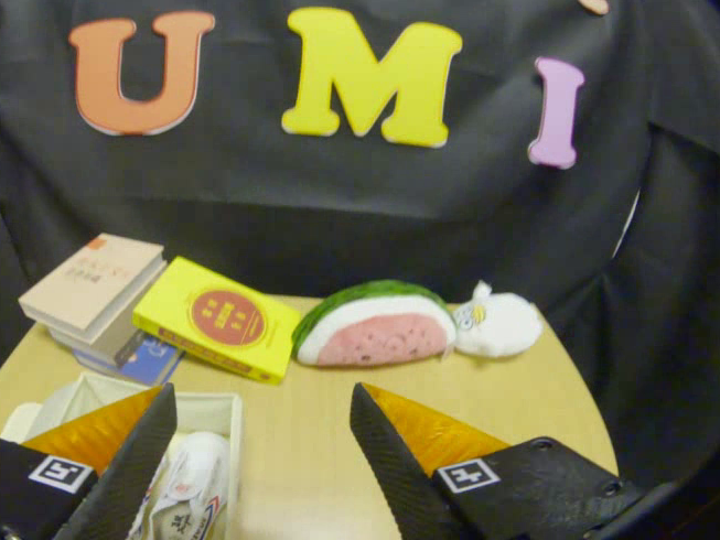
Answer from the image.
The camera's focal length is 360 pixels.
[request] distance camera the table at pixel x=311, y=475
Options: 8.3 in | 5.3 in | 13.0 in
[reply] 13.0 in
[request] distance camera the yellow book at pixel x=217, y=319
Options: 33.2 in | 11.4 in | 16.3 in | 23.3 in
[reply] 16.3 in
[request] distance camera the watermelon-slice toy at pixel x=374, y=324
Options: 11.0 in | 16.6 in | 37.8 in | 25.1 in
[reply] 16.6 in
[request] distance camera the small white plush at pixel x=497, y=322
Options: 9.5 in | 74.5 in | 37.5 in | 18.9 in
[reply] 18.9 in
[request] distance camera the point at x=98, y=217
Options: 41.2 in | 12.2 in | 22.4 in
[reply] 22.4 in
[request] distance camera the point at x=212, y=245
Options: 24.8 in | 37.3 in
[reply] 24.8 in
